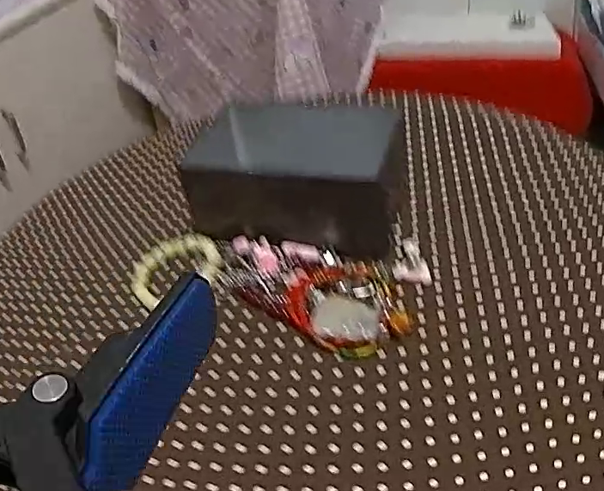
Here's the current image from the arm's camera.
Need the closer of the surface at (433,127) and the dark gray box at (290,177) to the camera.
the dark gray box at (290,177)
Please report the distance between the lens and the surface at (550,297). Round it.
30 centimeters
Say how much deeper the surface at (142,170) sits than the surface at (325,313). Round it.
17 centimeters
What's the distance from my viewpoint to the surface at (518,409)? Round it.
25 centimeters
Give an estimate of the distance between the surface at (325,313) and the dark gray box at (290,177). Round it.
8 centimeters
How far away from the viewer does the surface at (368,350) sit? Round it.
29 centimeters
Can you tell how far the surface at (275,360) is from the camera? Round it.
30 centimeters
